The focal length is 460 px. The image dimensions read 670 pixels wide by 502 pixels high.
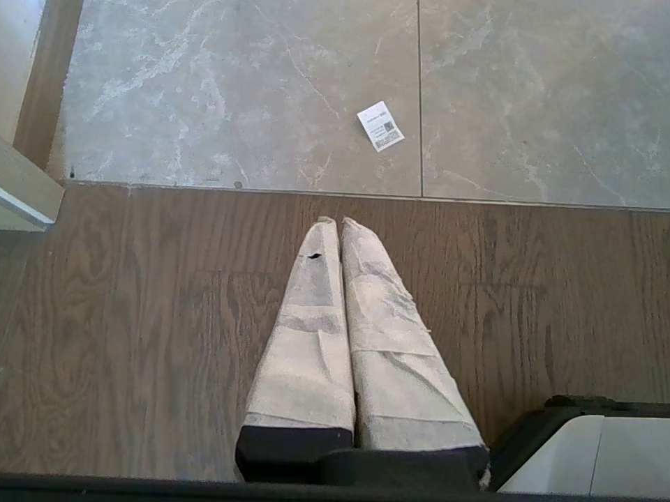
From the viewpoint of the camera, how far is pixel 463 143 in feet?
2.457

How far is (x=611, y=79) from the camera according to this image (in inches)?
31.53

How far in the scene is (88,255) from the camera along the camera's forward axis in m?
0.649

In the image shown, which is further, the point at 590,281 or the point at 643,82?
the point at 643,82

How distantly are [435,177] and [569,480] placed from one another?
45.5 centimetres

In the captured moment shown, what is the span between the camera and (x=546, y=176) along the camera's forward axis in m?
0.742

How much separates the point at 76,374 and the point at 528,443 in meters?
0.567

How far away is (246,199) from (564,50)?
598 mm

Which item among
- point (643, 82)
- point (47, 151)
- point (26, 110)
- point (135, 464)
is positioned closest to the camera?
point (135, 464)

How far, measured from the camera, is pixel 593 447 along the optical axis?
1.310 ft

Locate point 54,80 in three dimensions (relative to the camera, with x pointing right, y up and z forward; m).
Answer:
(-0.455, 0.277, 0.699)

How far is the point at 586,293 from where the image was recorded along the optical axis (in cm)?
69.5

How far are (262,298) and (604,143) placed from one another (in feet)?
1.956

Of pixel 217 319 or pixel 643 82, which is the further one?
pixel 643 82

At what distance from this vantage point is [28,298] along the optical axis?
24.67 inches

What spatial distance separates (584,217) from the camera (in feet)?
2.384

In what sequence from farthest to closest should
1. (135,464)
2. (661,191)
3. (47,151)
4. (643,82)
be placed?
(643,82) → (661,191) → (47,151) → (135,464)

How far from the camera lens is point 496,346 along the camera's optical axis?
665 mm

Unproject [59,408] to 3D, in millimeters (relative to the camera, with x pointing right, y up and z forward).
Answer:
(-382, -218, 591)

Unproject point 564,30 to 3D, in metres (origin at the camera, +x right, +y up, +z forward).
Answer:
(0.392, 0.381, 0.824)

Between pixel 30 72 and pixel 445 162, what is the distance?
65.0 centimetres

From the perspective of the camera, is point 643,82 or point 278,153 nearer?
point 278,153

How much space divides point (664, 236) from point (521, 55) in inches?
14.44
